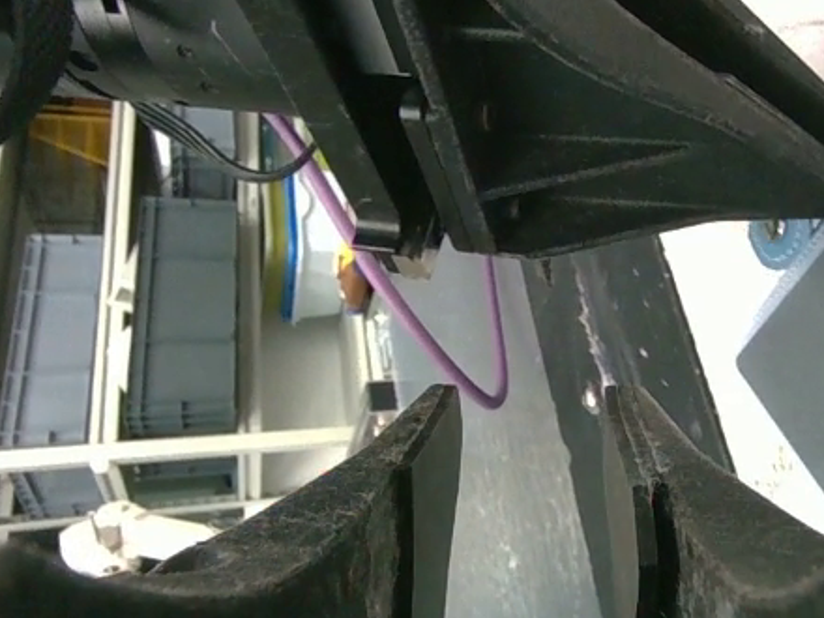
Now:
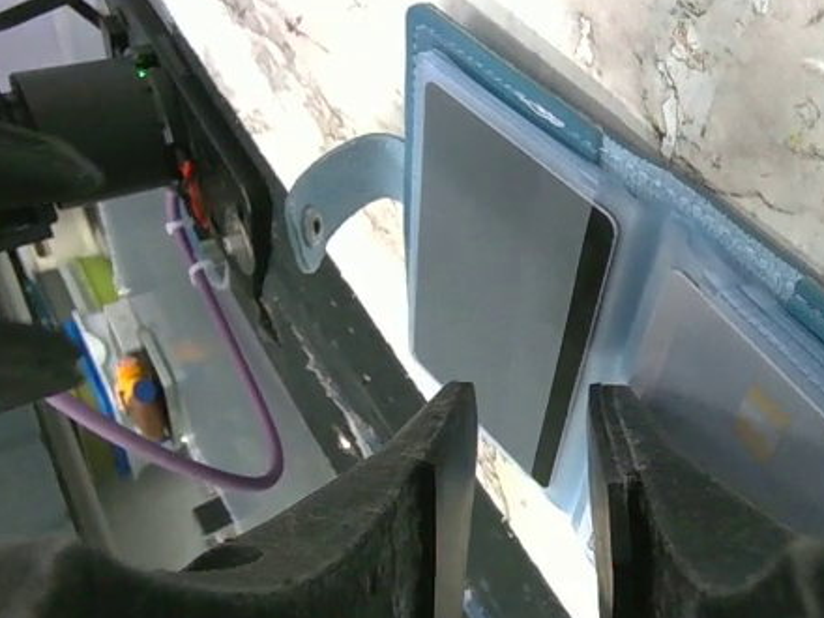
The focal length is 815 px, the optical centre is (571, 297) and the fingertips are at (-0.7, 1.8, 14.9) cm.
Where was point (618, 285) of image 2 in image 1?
out of view
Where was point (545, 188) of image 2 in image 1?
out of view
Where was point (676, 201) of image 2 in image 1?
out of view
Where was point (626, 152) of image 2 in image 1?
out of view
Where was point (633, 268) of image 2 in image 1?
out of view
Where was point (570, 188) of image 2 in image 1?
out of view
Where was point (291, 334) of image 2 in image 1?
[571, 280]
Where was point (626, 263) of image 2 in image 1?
out of view
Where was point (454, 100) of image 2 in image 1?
out of view
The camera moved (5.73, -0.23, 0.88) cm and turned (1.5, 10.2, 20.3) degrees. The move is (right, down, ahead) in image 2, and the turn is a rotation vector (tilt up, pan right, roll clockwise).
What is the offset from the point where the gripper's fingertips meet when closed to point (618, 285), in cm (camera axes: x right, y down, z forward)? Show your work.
Match in image 1: out of view, so can't triangulate
Depth ≈ 14.5 cm
Right of the camera = (x - centre x) · depth / focal length = (618 - 571) · 14.5 / 815 = 0.8 cm
Down from the camera = (y - centre y) · depth / focal length = (285 - 297) · 14.5 / 815 = -0.2 cm
Offset = (right, down, depth) - fingertips = (0.8, -0.2, 14.5) - (-0.7, 1.8, 14.9) = (1.5, -2.0, -0.4) cm
If I closed now, would that point be between the fingertips? maybe
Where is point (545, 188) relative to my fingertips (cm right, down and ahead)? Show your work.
Match in image 1: out of view, so can't triangulate
Depth ≈ 14.9 cm
Right of the camera = (x - centre x) · depth / focal length = (545 - 571) · 14.9 / 815 = -0.5 cm
Down from the camera = (y - centre y) · depth / focal length = (188 - 297) · 14.9 / 815 = -2.0 cm
Offset = (right, down, depth) - fingertips = (-0.5, -2.0, 14.9) - (-0.7, 1.8, 14.9) = (0.2, -3.8, 0.0) cm
If I closed now, would that point be between the fingertips? no
